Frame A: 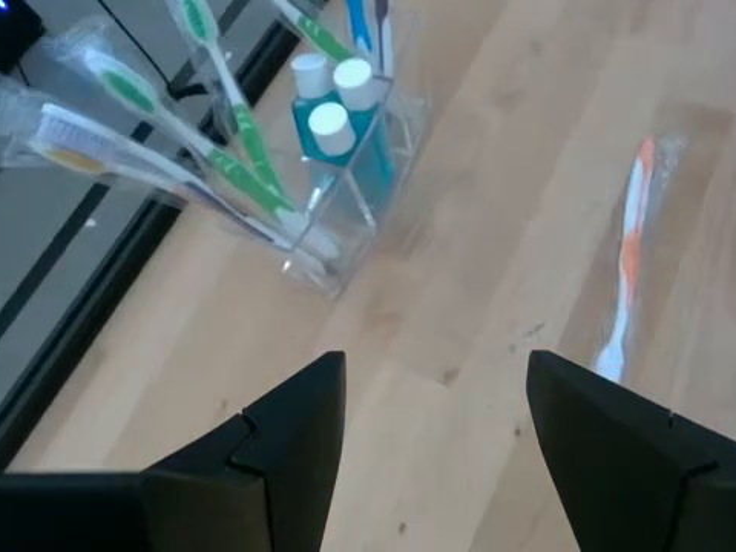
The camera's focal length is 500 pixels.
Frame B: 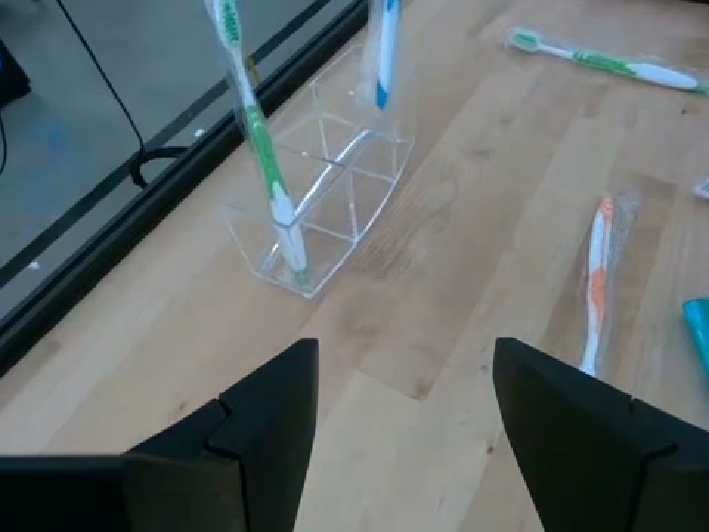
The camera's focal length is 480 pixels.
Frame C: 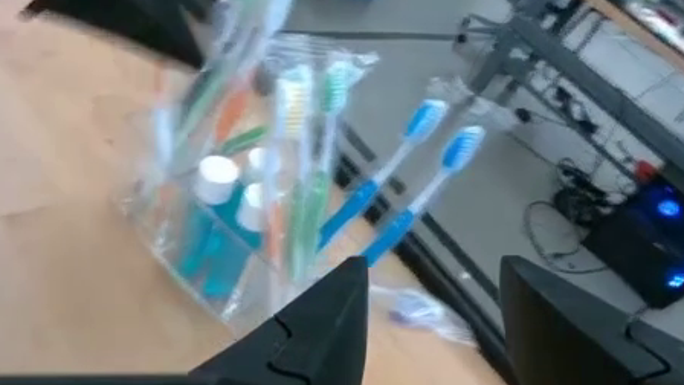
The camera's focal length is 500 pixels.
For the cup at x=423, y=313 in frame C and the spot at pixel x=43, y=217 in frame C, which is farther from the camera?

Looks like the cup at x=423, y=313 in frame C.

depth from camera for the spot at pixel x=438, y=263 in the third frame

The spot at pixel x=438, y=263 in the third frame sits about 43.1 centimeters away.

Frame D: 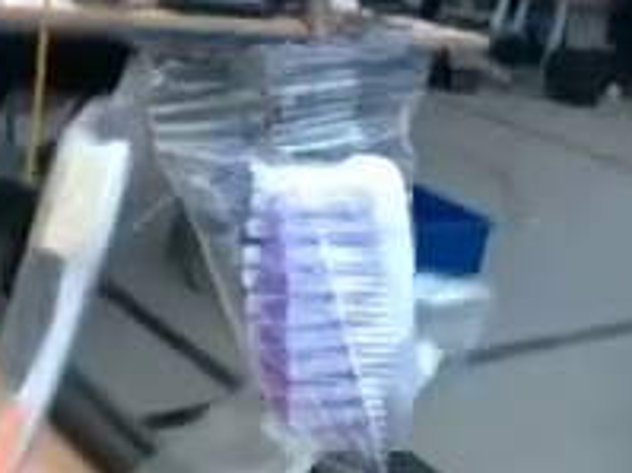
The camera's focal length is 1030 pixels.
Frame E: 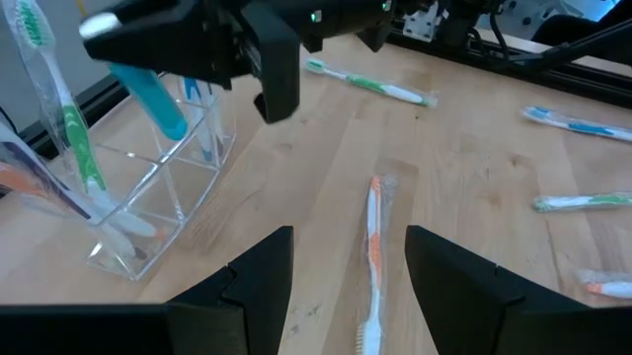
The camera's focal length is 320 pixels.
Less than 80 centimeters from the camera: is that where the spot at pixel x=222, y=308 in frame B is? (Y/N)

Y.

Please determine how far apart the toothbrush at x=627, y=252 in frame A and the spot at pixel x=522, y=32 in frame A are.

Straight line: 20.3 centimeters.

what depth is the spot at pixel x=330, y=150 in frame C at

Close to 29.0 centimeters.

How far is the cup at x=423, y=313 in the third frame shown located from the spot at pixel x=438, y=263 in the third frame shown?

Roughly 4.9 centimeters in a straight line.

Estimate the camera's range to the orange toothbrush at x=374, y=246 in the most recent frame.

Close to 28.2 centimeters.

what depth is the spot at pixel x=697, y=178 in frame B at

I'd say 36.7 centimeters.

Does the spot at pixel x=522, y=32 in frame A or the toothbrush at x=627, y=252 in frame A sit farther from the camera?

The spot at pixel x=522, y=32 in frame A is the more distant one.

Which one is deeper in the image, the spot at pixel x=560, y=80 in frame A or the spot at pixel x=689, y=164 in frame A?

That's the spot at pixel x=560, y=80 in frame A.

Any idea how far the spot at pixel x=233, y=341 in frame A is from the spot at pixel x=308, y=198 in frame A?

That's roughly 11.8 centimeters.

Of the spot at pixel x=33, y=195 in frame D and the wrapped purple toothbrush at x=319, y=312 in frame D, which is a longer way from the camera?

The spot at pixel x=33, y=195 in frame D is the farther one.

